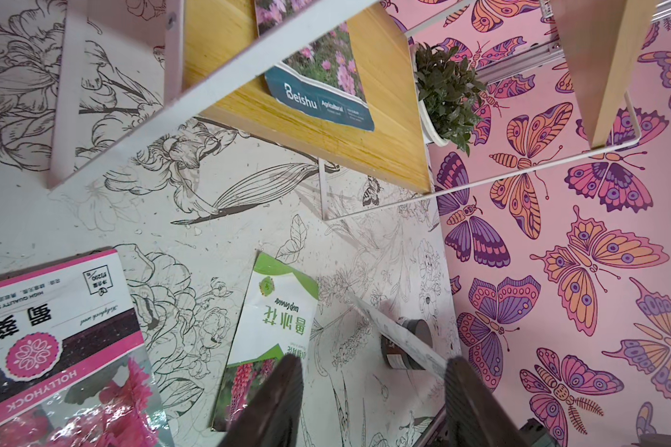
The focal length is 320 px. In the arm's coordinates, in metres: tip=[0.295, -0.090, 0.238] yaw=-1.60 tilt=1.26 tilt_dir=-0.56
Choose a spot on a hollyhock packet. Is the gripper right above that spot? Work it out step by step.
Hollyhock packet: pixel (49, 405)
Where the gripper would land: (69, 374)
Gap right in the picture ≈ -0.004 m
Gap up in the picture ≈ -0.015 m
Picture right, in the arm's axes = (cos(yaw), sin(yaw)) = (cos(-1.60), sin(-1.60)) = (-0.029, -1.000)
Picture up, in the arm's axes = (-sin(yaw), cos(yaw)) = (1.000, -0.029)
Move = gap right × picture right + gap up × picture up = -0.004 × (-0.029, -1.000) + (-0.015) × (1.000, -0.029) = (-0.015, 0.004) m
Goal = tip + move = (0.295, -0.090) + (-0.015, 0.004) = (0.280, -0.086) m
Length of the move = √((-0.015)² + 0.004²) = 0.016 m
Lined up (within 0.02 m)? 0.016 < 0.02, so yes
